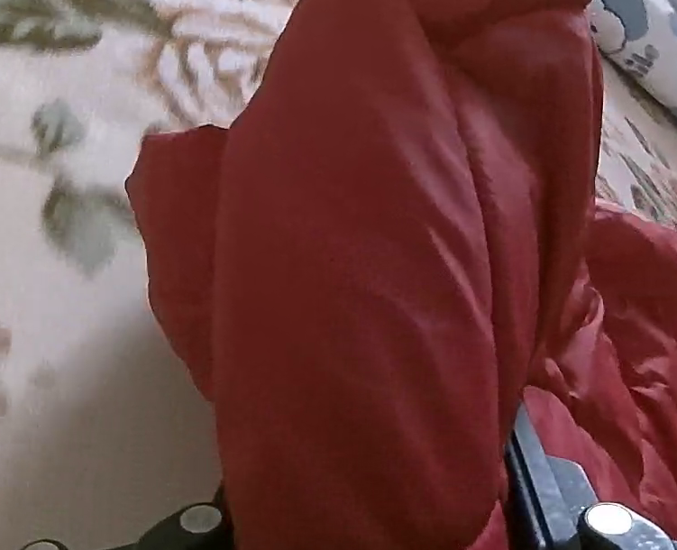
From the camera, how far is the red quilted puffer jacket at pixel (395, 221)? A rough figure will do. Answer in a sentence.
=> Relative to the camera, the red quilted puffer jacket at pixel (395, 221) sits at a depth of 82 millimetres.
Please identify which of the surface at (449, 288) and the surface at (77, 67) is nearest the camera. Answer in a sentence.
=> Between the surface at (449, 288) and the surface at (77, 67), the one that comes first in depth is the surface at (449, 288).
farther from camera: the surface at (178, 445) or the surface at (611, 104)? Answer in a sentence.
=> Of the pair the surface at (178, 445) and the surface at (611, 104), the one farther out is the surface at (611, 104).
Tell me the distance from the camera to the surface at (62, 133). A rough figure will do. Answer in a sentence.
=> From where the picture was taken, the surface at (62, 133) is about 241 millimetres away.
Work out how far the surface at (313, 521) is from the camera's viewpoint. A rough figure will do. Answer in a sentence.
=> The surface at (313, 521) appears at a camera distance of 72 millimetres.
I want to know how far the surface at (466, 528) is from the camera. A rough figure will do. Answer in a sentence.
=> From the viewpoint of this photo, the surface at (466, 528) is 74 millimetres away.
